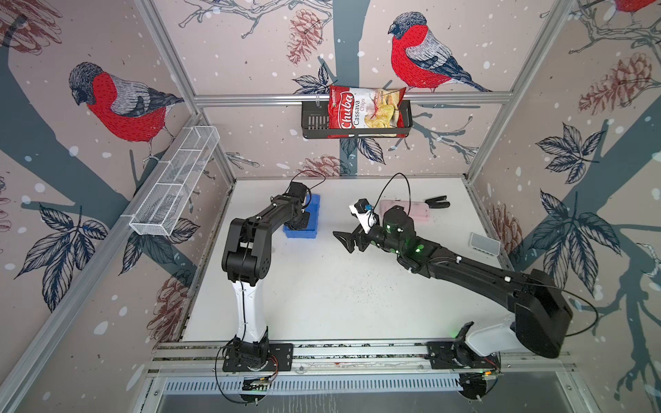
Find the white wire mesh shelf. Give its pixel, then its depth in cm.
(177, 175), 81.4 cm
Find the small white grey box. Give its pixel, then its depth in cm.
(481, 243), 98.2 cm
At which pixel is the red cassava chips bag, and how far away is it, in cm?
(351, 107), 88.6 cm
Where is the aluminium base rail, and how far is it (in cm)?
(166, 358), 76.2 cm
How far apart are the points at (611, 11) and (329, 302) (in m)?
1.10
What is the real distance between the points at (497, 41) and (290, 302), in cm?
111.5
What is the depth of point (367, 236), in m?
0.69
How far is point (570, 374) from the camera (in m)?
0.72
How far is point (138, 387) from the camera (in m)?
0.70
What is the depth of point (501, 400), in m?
0.69
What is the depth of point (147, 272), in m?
0.73
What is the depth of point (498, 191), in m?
1.10
